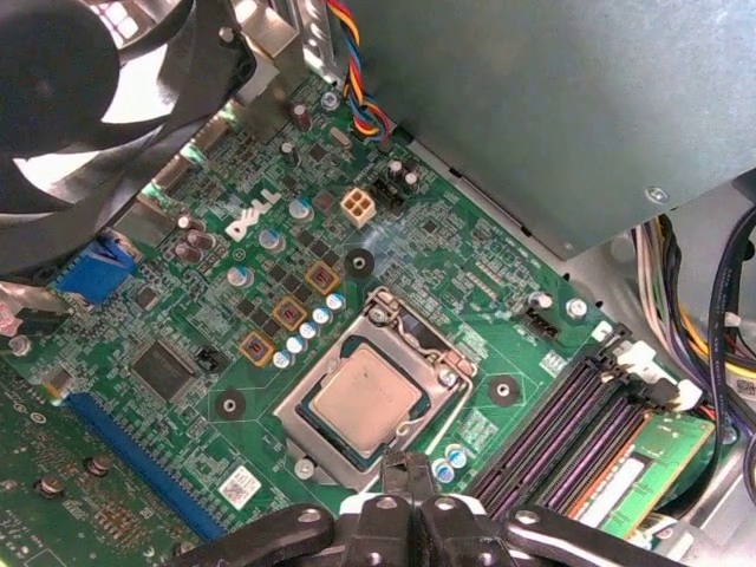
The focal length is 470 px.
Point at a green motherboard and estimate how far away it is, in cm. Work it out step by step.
Location: (444, 259)
Edge pixels: (184, 488), (447, 179)
Apparent size = √((447 - 184)² + (488 - 179)²) = 406 px
Physical size ≈ 16.2 cm
Distance = focal length × physical size / apparent size = 470 × 16.2 / 406 = 18.8 cm
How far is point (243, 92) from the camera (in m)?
0.167
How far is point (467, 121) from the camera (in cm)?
16.3
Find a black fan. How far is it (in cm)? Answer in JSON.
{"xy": [62, 64], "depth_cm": 9.6}
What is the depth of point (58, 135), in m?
0.107
